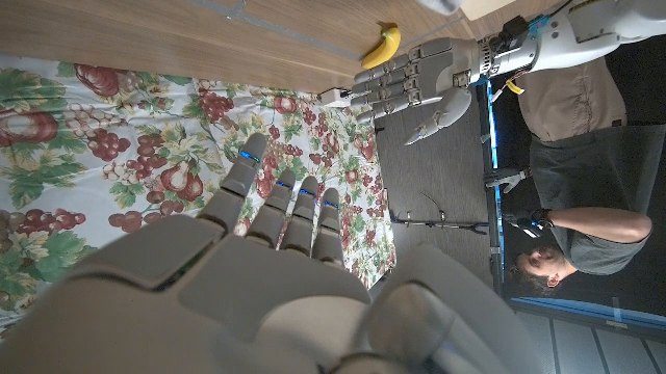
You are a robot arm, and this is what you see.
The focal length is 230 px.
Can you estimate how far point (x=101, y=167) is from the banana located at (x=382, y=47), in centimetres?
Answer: approx 64.1 cm
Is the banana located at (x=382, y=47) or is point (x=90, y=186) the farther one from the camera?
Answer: The banana located at (x=382, y=47) is further.
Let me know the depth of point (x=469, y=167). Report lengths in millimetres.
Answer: The depth is 1833 mm.
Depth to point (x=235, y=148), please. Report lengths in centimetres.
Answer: Its depth is about 62.4 cm.
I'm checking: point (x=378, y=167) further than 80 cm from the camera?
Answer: yes
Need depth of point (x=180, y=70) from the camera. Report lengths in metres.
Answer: It's about 0.518 m away.
